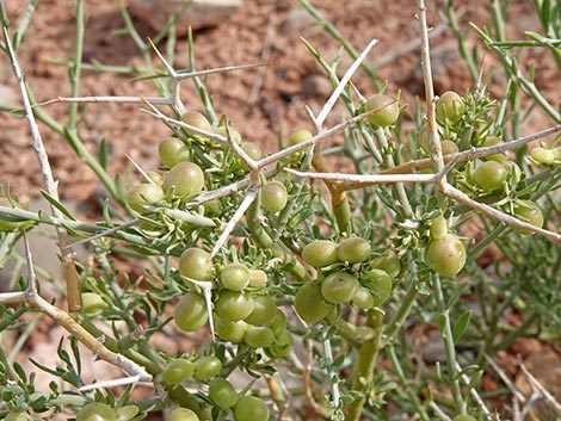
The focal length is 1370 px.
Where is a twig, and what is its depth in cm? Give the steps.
Pixel: (365, 178)
Edges: (284, 169), (435, 180)
Size in the image = √((435 − 284)² + (180 − 169)²) = 151 px
Actual size ≈ 2.8 cm
Distance = focal length × actual size / size in the image = 1370 × 2.8 / 151 = 25.4 cm
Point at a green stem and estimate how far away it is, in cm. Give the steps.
Pixel: (449, 347)
Edges: (436, 273), (461, 413)
Size in the image = √((461 − 436)² + (413 − 273)²) = 142 px
Actual size ≈ 3.2 cm
Distance = focal length × actual size / size in the image = 1370 × 3.2 / 142 = 30.9 cm
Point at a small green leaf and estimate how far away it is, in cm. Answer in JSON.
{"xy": [57, 205], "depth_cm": 27.3}
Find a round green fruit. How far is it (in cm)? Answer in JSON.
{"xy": [184, 180], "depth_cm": 26.1}
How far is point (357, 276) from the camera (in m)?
0.267
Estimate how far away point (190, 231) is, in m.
0.272
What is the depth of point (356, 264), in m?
0.267
